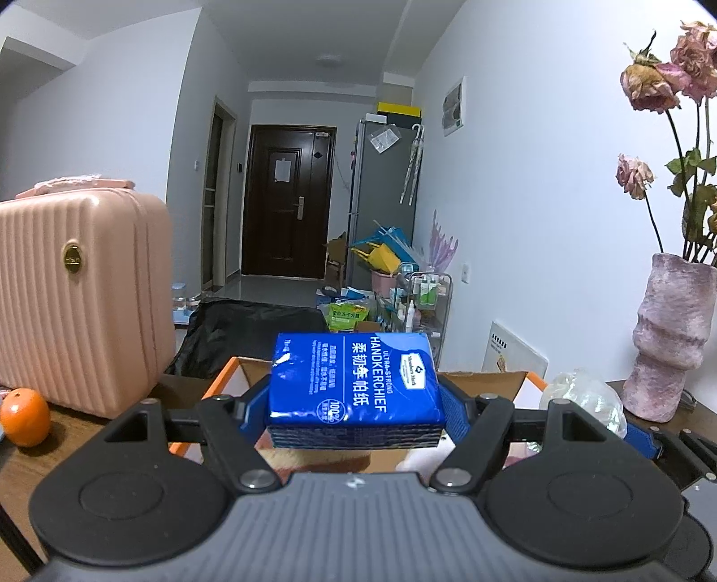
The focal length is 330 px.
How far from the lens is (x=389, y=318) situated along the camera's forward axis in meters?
2.268

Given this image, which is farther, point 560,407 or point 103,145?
point 103,145

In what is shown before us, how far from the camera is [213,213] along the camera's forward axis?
3.547 metres

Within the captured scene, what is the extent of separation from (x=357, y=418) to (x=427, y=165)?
2714 mm

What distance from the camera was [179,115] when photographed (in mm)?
2065

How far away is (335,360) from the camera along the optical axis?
142 mm

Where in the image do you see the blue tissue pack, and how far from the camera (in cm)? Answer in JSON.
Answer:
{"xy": [356, 389], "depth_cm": 13.1}

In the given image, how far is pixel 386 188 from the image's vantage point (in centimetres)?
275.4

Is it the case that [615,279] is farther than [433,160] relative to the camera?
No

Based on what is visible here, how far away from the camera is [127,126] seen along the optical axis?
76.36 inches

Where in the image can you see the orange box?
(215, 384)

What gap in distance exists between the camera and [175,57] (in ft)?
6.065

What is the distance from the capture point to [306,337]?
0.153 meters

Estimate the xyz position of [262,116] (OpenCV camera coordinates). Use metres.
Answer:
(-1.300, -2.515, 3.999)

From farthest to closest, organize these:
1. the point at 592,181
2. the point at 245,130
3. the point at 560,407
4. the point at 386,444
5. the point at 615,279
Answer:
the point at 245,130
the point at 592,181
the point at 615,279
the point at 386,444
the point at 560,407

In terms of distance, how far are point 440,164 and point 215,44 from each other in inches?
95.44

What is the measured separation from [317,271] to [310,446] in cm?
464.2

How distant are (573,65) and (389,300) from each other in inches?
74.28

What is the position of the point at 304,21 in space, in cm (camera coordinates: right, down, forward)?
(-46.2, -247.1, 219.6)
